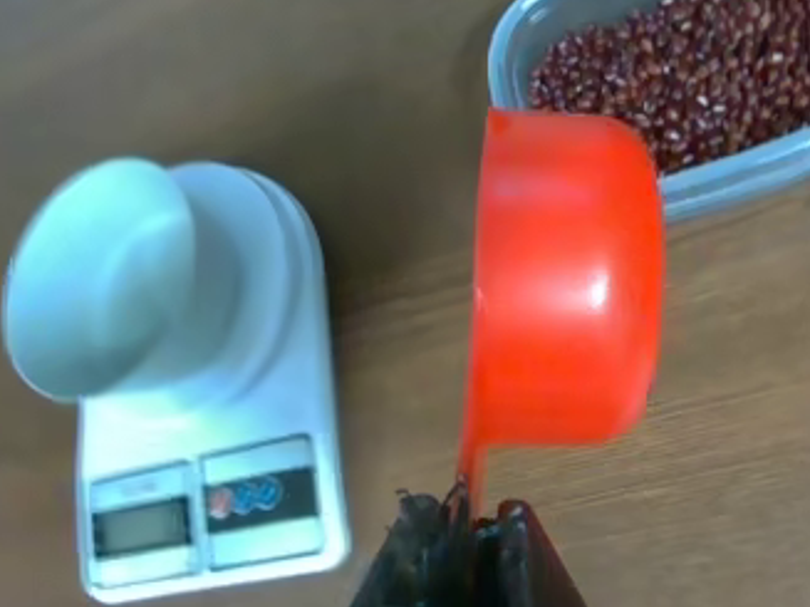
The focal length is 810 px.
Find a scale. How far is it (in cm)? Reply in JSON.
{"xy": [209, 491], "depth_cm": 39.9}
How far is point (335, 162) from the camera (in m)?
0.46
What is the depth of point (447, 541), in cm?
8.2
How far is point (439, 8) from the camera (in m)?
0.47
